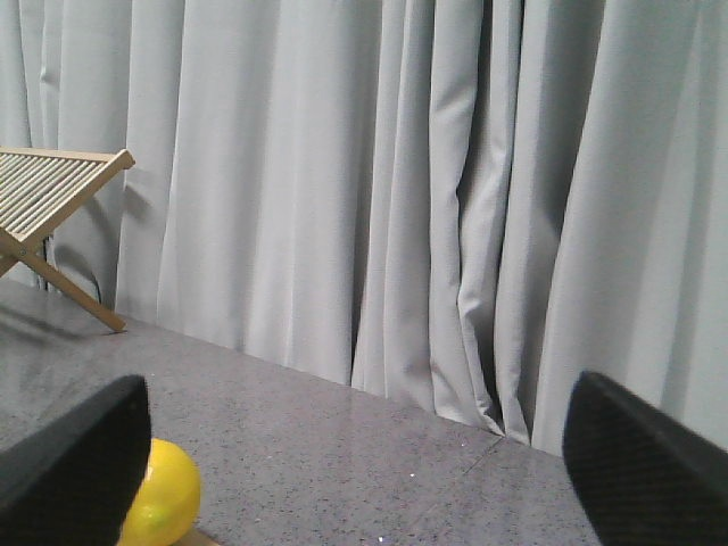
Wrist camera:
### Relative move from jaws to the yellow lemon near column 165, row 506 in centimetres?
left: 11.1, down: 16.7 and forward: 14.8

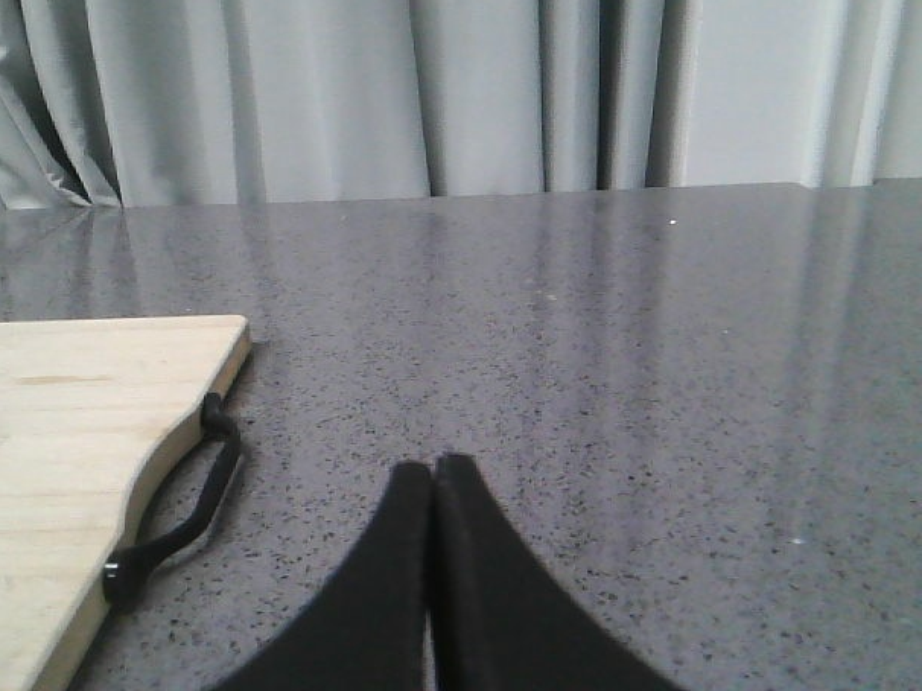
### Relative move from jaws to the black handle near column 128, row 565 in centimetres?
left: 9.5, down: 8.3 and forward: 9.0

